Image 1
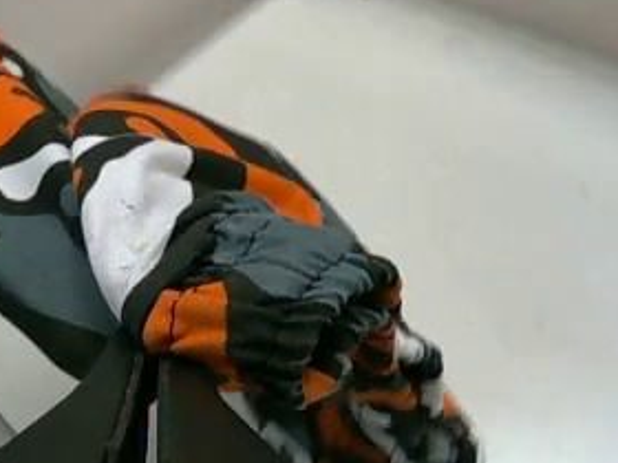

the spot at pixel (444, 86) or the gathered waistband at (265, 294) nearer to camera gathered waistband at (265, 294)
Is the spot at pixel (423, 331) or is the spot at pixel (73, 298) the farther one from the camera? spot at pixel (423, 331)
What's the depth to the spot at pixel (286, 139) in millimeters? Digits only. 961
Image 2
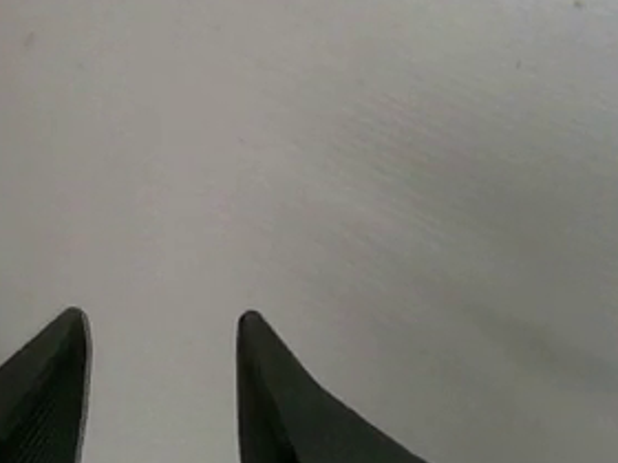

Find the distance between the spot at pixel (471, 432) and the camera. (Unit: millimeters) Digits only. 312
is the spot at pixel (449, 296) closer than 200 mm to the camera No
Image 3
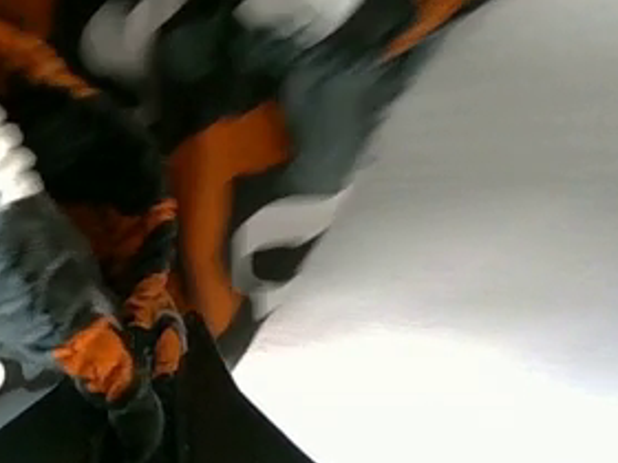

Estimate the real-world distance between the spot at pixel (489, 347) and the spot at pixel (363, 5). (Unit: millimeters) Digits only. 102
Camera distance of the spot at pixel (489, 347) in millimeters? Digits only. 217
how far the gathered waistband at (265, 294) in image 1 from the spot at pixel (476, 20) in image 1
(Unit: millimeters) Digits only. 955
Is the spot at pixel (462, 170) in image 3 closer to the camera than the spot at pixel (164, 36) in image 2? Yes
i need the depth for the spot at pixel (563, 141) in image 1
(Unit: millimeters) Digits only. 889
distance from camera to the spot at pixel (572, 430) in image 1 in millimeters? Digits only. 701
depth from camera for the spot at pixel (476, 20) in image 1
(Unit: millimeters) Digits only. 1032
